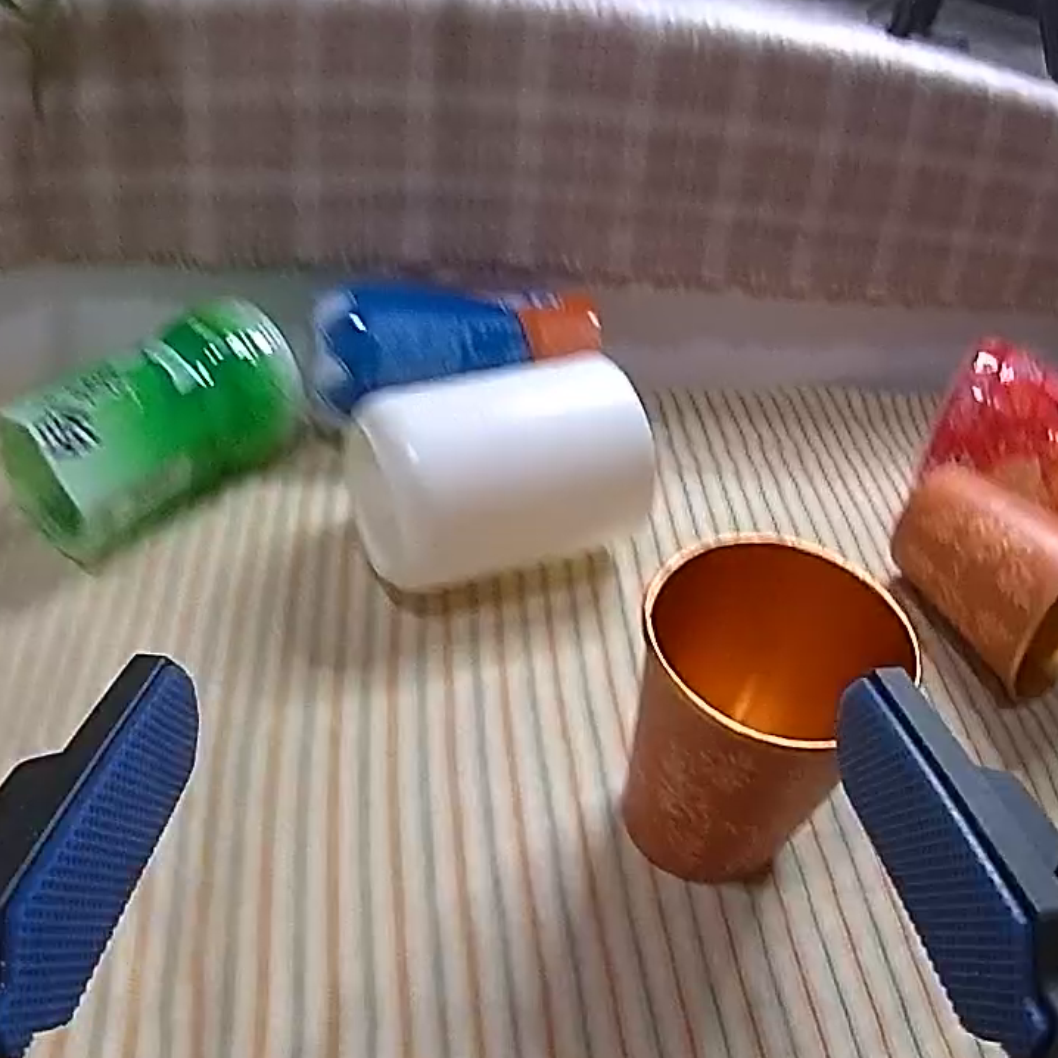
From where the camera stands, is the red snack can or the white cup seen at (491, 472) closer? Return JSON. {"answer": "white cup"}
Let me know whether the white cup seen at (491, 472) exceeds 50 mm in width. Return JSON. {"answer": true}
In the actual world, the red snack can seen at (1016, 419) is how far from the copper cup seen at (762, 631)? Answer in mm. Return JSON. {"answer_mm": 192}
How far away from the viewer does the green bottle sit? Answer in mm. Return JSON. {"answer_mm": 310}
